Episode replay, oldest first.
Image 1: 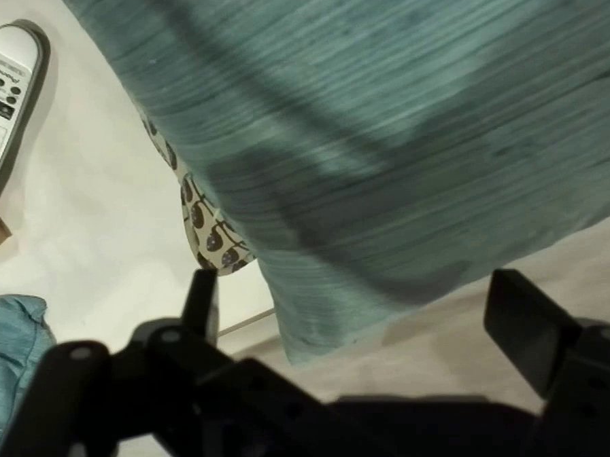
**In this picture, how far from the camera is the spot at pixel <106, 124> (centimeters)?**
~38.8 centimeters

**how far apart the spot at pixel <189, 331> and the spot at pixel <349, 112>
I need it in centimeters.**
~7.0 centimeters

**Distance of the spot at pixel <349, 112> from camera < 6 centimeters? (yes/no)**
no

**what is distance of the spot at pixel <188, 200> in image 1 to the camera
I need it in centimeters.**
~30.7 centimeters

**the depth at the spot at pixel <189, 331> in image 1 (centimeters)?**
~11.6 centimeters

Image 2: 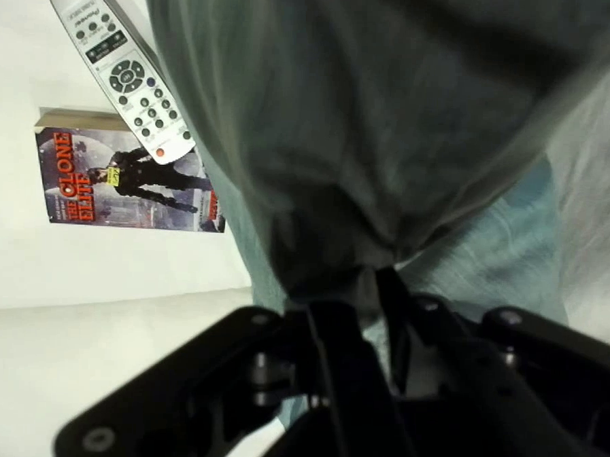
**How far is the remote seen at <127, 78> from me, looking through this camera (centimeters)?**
~39.6 centimeters

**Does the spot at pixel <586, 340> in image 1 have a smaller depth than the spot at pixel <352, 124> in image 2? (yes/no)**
yes

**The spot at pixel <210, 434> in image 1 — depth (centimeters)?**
~9.5 centimeters

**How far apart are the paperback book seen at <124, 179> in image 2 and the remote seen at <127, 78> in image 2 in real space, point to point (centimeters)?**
~9.8 centimeters

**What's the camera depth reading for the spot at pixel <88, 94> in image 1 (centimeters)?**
~37.8 centimeters

